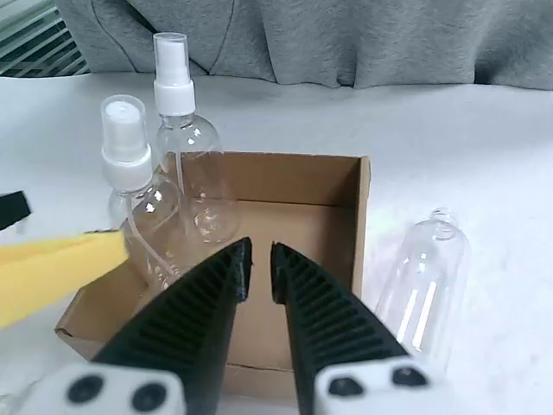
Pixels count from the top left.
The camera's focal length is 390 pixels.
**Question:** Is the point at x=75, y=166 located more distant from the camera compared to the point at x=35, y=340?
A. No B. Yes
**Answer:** B.

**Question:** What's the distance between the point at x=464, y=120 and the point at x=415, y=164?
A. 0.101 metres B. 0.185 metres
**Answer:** A.

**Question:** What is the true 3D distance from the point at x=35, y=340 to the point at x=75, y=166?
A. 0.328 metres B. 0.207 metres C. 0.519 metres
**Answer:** B.

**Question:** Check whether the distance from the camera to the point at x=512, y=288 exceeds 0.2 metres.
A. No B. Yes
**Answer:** B.

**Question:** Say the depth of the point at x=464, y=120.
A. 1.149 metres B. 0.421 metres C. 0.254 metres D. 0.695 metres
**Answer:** B.

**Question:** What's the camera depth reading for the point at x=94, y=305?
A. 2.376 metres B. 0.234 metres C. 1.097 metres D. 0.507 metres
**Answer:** B.

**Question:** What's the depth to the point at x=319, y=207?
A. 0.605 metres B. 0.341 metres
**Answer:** B.

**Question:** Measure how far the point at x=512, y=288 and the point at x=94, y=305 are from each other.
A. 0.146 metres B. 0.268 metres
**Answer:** B.

